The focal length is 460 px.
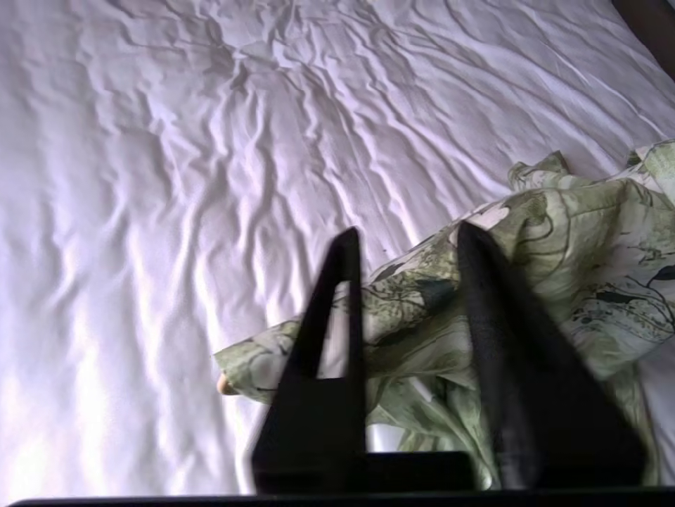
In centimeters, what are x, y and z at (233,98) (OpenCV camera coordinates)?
(-13.8, -20.7, 61.9)

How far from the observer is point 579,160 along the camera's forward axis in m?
0.61

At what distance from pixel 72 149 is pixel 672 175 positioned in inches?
23.97

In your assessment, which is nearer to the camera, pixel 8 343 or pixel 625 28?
pixel 8 343

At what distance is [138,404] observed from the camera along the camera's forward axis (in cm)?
43.9

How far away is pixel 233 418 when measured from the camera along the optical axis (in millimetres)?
445

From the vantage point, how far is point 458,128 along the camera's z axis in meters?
0.62

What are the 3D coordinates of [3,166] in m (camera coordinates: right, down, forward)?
(-0.387, -0.101, 0.549)

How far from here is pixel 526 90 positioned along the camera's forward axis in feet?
2.17

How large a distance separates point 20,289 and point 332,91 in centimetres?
44.3

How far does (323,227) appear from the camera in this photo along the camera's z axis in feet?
1.78

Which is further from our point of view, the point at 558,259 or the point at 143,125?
the point at 143,125

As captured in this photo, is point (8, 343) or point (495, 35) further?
point (495, 35)

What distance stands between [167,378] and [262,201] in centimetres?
22.2

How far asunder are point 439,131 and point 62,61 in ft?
1.67

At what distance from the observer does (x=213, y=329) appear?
478 millimetres

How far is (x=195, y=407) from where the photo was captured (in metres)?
0.45

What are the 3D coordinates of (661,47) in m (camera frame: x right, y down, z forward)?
(0.839, -0.533, 1.108)

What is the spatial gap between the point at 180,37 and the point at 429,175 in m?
0.40

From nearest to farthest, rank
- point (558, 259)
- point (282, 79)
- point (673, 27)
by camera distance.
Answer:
point (558, 259), point (282, 79), point (673, 27)

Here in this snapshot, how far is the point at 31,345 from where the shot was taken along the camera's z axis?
455 millimetres

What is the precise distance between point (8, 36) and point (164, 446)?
0.58m

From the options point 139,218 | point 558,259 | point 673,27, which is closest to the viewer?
point 558,259
